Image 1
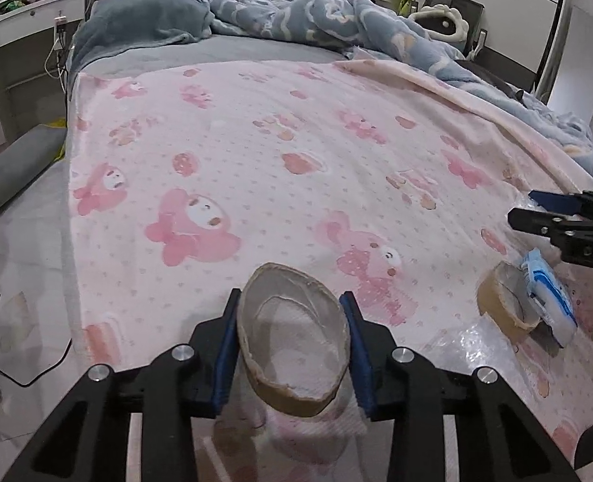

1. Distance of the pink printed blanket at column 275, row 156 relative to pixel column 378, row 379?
0.190 m
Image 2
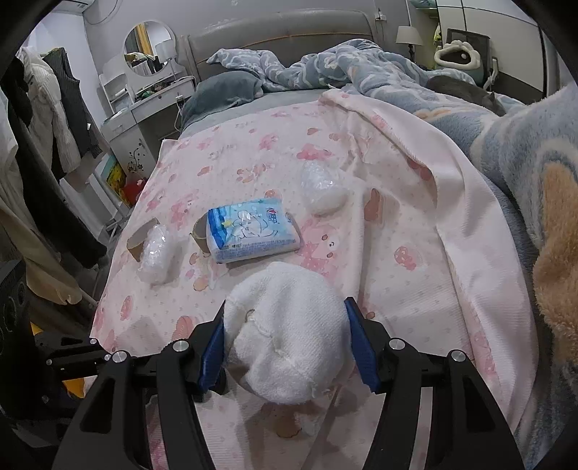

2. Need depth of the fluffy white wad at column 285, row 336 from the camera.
0.088 m
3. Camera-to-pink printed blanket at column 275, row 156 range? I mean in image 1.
0.225 m
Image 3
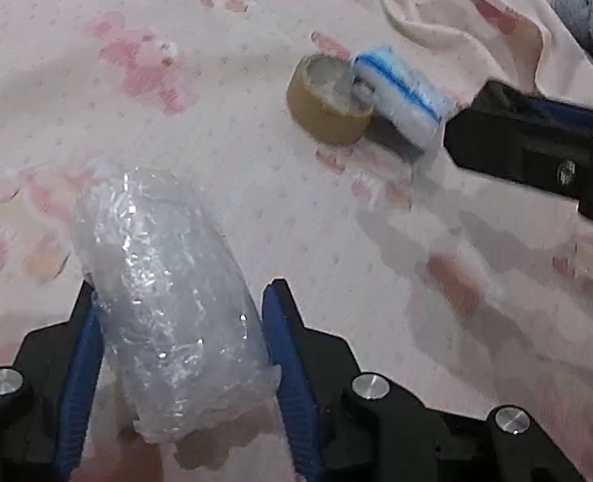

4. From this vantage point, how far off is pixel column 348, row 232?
0.197 m
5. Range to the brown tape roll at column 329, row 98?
0.216 m
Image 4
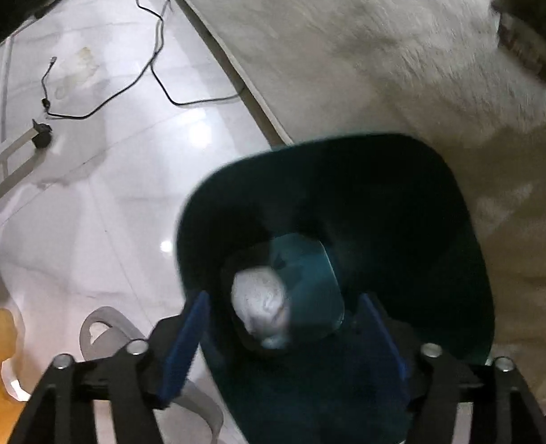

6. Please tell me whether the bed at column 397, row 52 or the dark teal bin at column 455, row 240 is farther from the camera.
The dark teal bin
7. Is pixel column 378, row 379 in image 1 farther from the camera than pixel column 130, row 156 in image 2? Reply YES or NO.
NO
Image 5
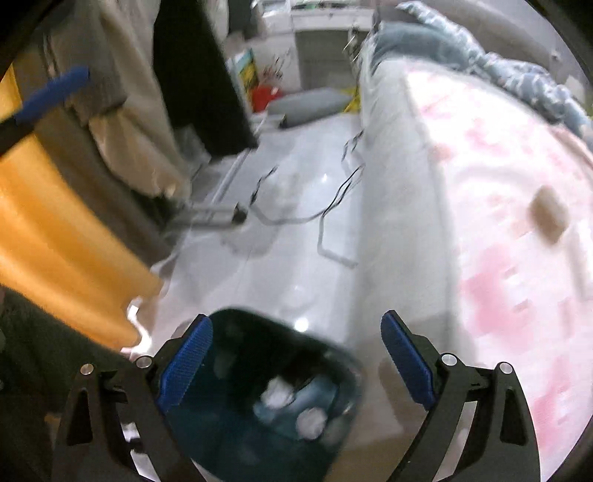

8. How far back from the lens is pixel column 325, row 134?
1.009 m
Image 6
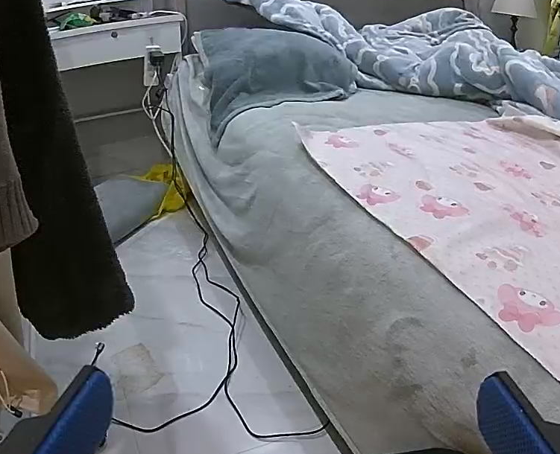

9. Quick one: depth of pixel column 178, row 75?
1.483 m
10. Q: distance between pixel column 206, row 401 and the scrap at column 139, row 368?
0.177 m
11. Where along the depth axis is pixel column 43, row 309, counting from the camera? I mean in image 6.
0.565 m
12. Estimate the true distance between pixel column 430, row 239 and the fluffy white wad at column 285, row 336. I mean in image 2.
0.146 m
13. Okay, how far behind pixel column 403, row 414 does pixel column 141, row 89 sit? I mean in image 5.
0.142 m
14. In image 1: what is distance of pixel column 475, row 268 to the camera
0.172 m
